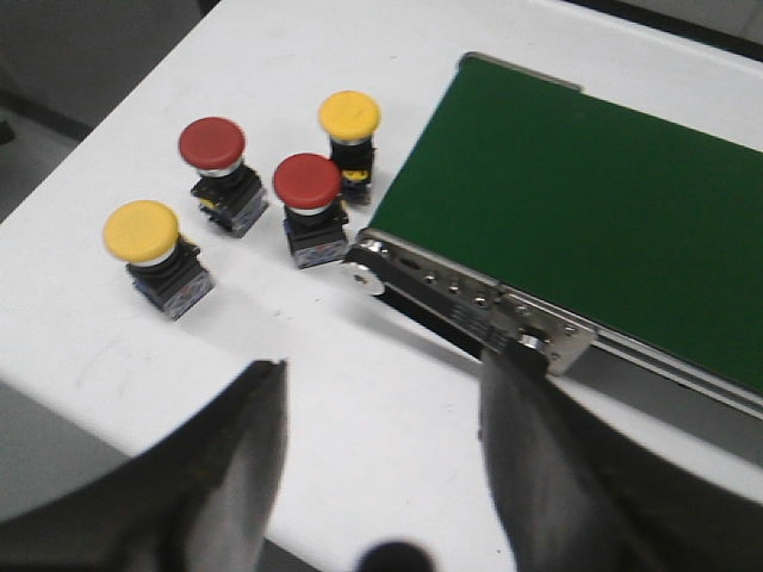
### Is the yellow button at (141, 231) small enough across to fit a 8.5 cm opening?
yes

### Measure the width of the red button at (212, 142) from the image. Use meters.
Around 0.037 m, I'd say.

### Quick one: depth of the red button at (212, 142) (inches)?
It's roughly 13.3 in from the lens.

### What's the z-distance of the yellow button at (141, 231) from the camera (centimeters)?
Roughly 30.6 cm.

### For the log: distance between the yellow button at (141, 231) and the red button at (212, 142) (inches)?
Straight line: 2.7 in.

